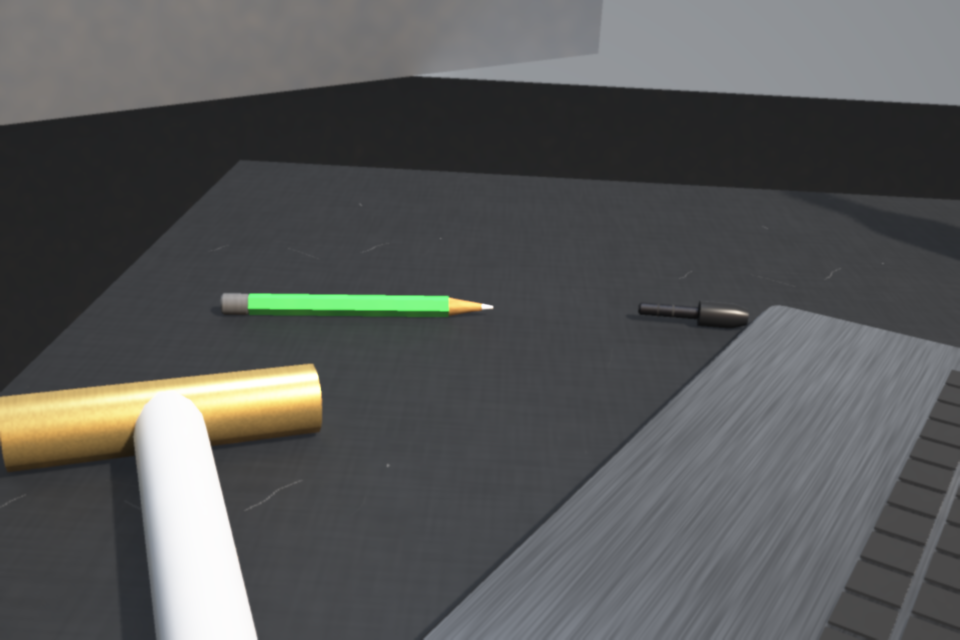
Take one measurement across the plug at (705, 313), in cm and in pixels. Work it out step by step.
Real span ≈ 5.3 cm
Edges: (638, 308), (747, 317)
Span in pixels = √((747 - 638)² + (317 - 308)²) = 109 px
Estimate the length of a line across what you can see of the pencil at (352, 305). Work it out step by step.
Real span ≈ 13.2 cm
Edges: (220, 304), (492, 307)
Span in pixels = √((492 - 220)² + (307 - 304)²) = 272 px
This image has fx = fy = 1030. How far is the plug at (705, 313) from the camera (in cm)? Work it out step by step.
Distance from the camera = focal length × real span / span in pixels = 1030 × 5.3 / 109 = 50.1 cm
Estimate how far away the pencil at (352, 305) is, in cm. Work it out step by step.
Distance from the camera = focal length × real span / span in pixels = 1030 × 13.2 / 272 = 50.0 cm
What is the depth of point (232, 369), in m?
0.45
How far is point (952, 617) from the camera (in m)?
0.29
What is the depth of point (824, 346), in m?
0.47
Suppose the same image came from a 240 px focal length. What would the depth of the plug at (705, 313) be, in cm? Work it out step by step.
Distance from the camera = focal length × real span / span in pixels = 240 × 5.3 / 109 = 11.7 cm
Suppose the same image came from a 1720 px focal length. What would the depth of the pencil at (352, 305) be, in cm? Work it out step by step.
Distance from the camera = focal length × real span / span in pixels = 1720 × 13.2 / 272 = 83.5 cm
